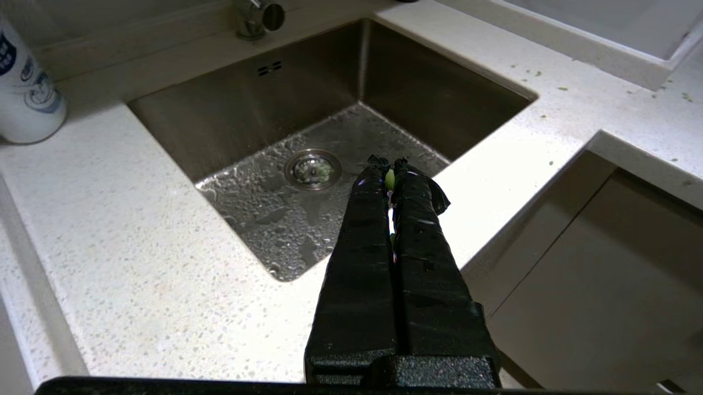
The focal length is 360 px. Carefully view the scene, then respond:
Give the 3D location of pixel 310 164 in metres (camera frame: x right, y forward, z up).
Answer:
(-0.089, 0.722, 0.079)

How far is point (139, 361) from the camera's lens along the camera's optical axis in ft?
0.866

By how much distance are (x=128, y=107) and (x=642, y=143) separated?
2.359 feet

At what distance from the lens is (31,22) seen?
47.5 cm

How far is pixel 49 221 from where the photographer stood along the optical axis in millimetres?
347

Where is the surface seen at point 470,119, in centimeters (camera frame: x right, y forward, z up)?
(21.6, 66.4, 15.7)

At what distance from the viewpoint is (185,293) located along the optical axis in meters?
0.301

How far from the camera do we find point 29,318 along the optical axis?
271 millimetres

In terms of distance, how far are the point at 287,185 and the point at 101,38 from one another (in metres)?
0.363

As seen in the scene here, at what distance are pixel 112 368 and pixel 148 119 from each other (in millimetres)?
395

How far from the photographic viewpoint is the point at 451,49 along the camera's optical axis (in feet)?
2.081

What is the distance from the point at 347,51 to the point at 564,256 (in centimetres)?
59.3

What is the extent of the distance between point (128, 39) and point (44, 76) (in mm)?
175

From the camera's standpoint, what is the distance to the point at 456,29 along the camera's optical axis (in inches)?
26.81

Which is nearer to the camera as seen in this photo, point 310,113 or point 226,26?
point 226,26

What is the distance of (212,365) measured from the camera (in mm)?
263

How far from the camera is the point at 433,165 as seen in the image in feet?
2.418

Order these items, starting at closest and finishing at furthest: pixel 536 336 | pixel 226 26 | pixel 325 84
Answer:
pixel 226 26
pixel 325 84
pixel 536 336

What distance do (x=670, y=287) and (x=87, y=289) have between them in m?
0.778

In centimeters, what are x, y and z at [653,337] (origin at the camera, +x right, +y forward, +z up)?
(53.5, 64.3, -23.9)

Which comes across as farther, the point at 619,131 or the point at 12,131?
the point at 619,131

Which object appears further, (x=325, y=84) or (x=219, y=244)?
(x=325, y=84)

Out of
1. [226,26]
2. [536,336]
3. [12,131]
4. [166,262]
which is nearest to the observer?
[166,262]
